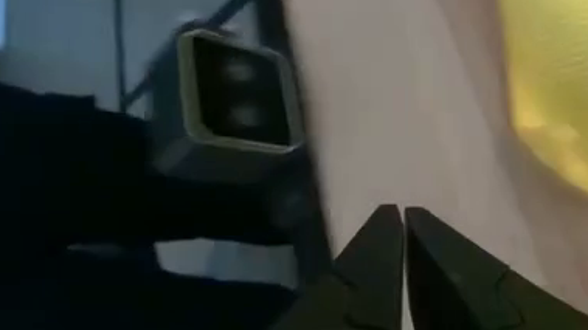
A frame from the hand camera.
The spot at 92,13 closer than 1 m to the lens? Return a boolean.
false
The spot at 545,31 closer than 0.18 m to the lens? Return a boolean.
true
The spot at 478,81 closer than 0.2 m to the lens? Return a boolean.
true
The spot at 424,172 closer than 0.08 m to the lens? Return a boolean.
false
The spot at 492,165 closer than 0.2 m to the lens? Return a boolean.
true
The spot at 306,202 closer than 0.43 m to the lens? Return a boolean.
true
